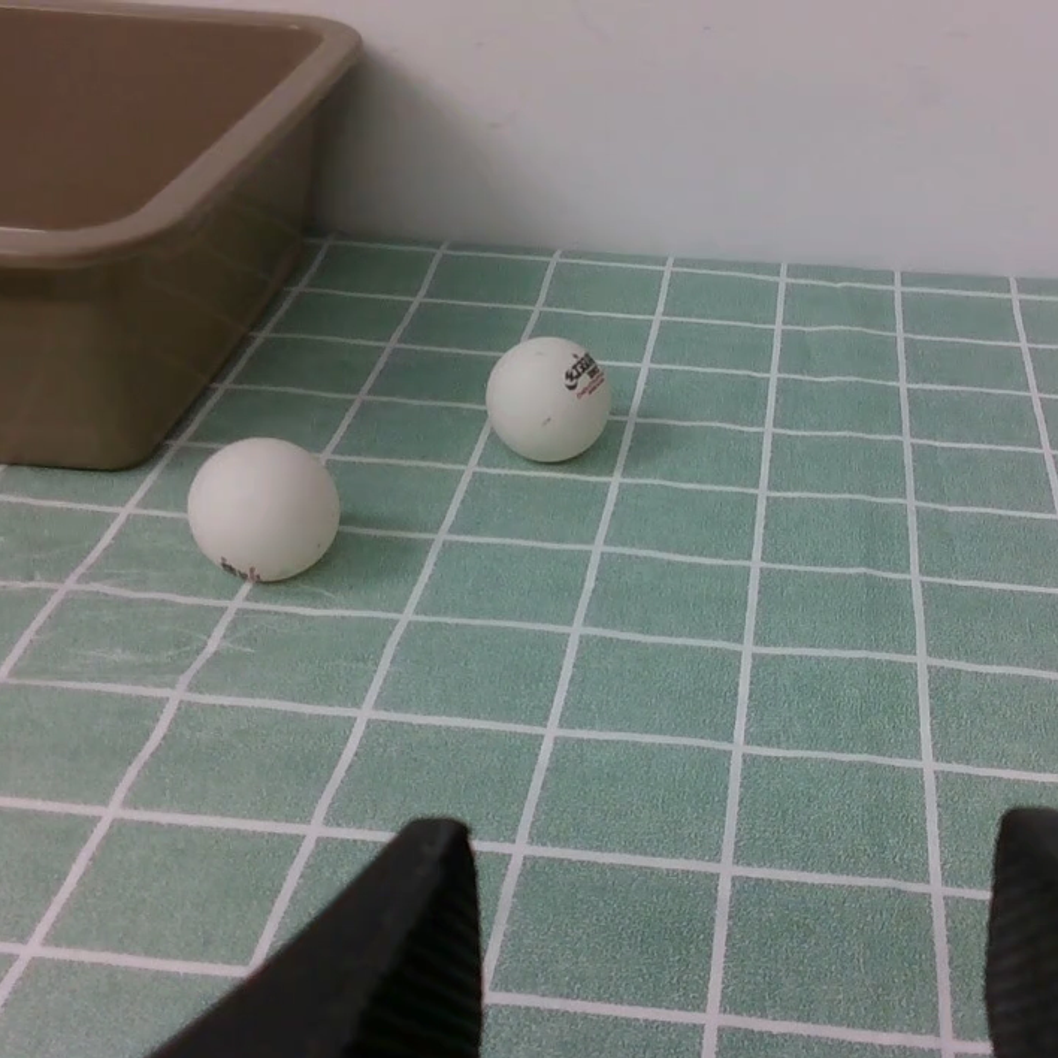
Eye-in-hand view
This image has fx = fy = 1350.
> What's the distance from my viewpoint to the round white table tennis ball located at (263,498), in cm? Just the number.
36
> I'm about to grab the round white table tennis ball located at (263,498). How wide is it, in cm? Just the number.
4
